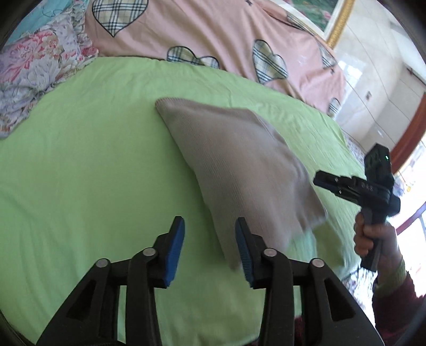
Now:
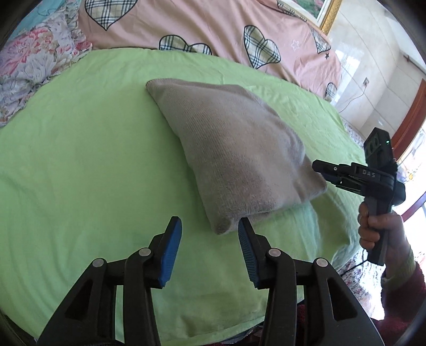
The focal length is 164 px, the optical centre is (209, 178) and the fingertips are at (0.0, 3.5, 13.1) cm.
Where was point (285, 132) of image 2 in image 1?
[292, 163]
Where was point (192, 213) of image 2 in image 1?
[206, 246]
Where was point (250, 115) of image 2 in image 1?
[260, 147]
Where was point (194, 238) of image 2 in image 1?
[209, 273]
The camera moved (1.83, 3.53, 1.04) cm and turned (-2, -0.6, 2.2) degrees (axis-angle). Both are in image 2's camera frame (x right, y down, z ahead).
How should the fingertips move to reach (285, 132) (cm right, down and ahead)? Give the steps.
Match in image 1: (292, 163)
Lens distortion: too large to triangulate
Depth ≈ 24.2 cm
Right of the camera ≈ 12.4 cm
Down from the camera ≈ -7.6 cm
From the fingertips = (right, down, depth) − fingertips = (12.4, -7.6, 24.2) − (0.0, 3.5, 13.1) = (12.4, -11.1, 11.1) cm
Between the fingers? no
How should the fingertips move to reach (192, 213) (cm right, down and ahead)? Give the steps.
Match in image 1: (206, 246)
Lens distortion: too large to triangulate
Depth ≈ 15.8 cm
Right of the camera = (x − centre x) × depth ÷ focal length = (192 − 209) × 15.8 ÷ 164 = -1.6 cm
Down from the camera = (y − centre y) × depth ÷ focal length = (213 − 178) × 15.8 ÷ 164 = 3.4 cm
From the fingertips = (right, down, depth) − fingertips = (-1.6, 3.4, 15.8) − (0.0, 3.5, 13.1) = (-1.6, -0.1, 2.7) cm
Between the fingers? no
